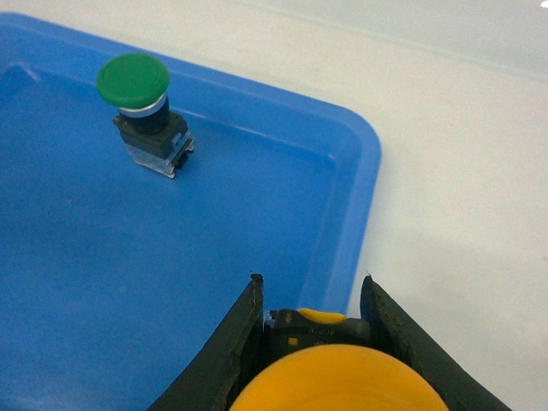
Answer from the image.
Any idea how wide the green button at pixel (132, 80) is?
3.8 cm
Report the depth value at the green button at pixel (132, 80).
18.4 cm
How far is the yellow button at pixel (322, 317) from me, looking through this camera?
9.0 cm
